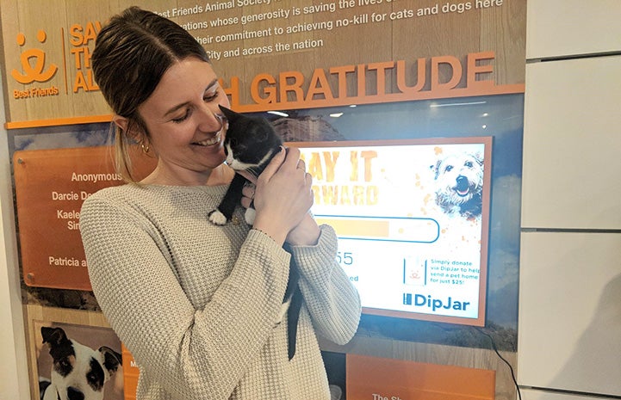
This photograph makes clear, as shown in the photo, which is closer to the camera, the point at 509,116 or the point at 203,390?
the point at 203,390

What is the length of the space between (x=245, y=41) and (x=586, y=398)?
58.0 inches

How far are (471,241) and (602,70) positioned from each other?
55 centimetres

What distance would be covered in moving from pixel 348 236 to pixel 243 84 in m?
0.62

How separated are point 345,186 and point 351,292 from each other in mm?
475

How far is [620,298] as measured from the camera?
1.02 meters

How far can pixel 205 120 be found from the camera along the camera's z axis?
0.69 metres

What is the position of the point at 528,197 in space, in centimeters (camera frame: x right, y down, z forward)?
(60, -1, 107)

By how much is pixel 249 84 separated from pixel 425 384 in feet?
3.68

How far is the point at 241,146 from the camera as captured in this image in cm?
70

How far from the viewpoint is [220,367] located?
1.80 ft

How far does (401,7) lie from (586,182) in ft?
2.29

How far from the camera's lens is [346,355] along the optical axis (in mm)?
1289

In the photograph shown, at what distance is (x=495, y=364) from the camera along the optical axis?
113 cm

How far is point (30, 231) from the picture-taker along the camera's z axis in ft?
5.31

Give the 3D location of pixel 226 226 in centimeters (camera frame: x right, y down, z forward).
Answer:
(-16, 5, 73)

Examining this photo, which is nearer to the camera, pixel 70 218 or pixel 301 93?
pixel 301 93

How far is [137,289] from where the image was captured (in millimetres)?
552

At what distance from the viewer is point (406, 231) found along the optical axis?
115cm

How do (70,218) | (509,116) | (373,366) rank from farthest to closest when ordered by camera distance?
(70,218) > (373,366) > (509,116)

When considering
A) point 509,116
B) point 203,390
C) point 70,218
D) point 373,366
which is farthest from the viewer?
point 70,218

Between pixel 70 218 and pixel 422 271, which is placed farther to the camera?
pixel 70 218

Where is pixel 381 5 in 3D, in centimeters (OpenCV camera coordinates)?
(21, -57, 114)
